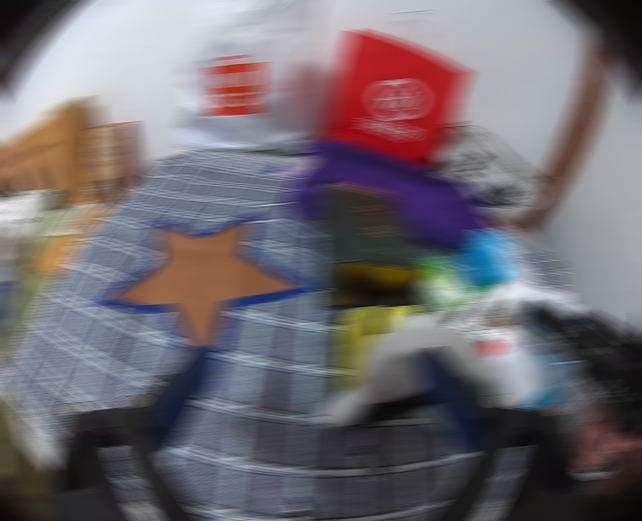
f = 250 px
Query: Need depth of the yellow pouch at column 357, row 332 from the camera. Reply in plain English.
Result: The camera is 17.1 cm from the yellow pouch at column 357, row 332.
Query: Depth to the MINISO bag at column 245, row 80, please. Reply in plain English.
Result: 26.6 cm.
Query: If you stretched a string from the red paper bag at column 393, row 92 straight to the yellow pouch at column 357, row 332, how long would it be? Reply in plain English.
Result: Estimated: 42.4 cm.
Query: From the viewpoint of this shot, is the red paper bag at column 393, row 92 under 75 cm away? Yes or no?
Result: yes
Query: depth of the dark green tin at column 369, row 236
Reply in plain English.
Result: 19.8 cm or so.
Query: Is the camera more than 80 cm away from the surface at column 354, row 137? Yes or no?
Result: no
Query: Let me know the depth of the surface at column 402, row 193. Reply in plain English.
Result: Roughly 40.0 cm from the viewpoint.
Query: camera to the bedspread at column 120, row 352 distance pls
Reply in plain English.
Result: Roughly 14.3 cm from the viewpoint.
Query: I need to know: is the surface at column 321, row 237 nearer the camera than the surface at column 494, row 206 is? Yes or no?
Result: yes
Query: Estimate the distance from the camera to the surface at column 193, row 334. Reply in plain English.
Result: 17.4 cm from the camera.
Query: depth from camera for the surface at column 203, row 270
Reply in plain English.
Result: It's 21.4 cm away.
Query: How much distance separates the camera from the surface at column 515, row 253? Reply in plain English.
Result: About 27.0 cm.
